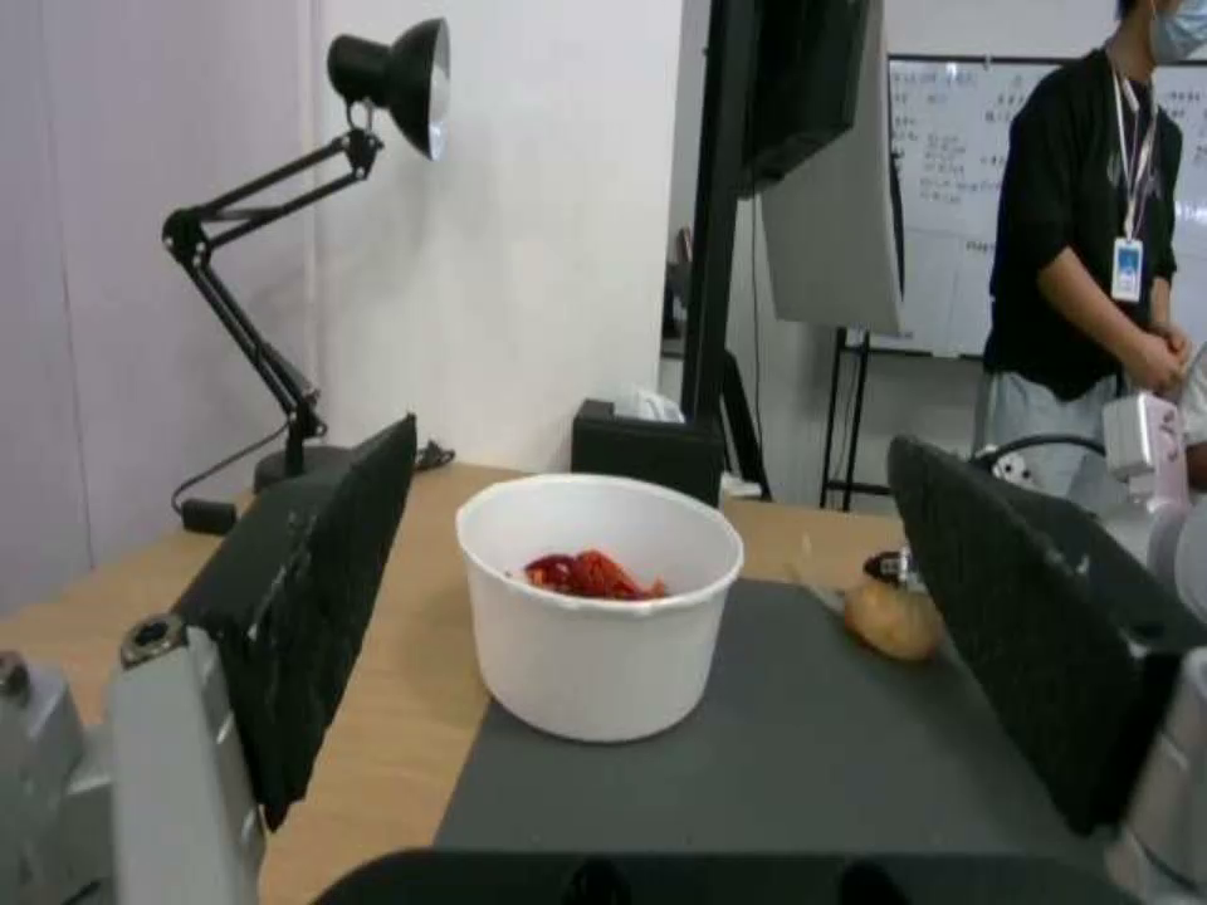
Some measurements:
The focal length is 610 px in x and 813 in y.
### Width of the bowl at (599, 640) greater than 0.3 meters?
No.

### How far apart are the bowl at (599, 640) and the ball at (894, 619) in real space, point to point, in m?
Around 0.293 meters.

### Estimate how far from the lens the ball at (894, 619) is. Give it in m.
Around 0.535 meters.

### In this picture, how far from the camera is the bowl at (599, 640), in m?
Around 0.401 meters.

